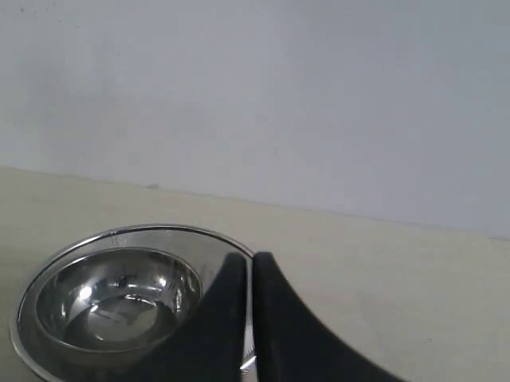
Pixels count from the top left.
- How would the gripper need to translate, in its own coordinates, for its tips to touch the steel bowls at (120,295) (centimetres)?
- 11.5 cm to the left, 14.8 cm down and 18.8 cm forward to reach the steel bowls at (120,295).
